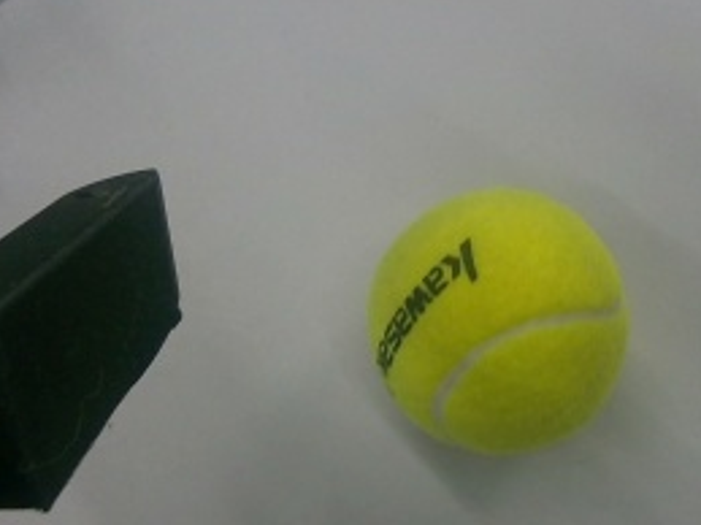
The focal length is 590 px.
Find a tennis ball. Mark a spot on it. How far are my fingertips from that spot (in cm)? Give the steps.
Where the fingertips would meet: at (464, 245), depth ≈ 11.2 cm
Tennis ball: at (496, 312), depth ≈ 12.4 cm
Forward = object depth - fingertip depth = 12.4 - 11.2 = 1.2 cm
Right of the fingertips ≈ 0.8 cm
Down from the fingertips ≈ 1.5 cm
Distance = √(forward² + right² + down²) = √(1.2² + 0.8² + 1.5²) = 2.1 cm
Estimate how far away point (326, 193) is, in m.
0.217
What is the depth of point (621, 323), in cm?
13.9
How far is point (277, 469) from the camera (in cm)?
17.8
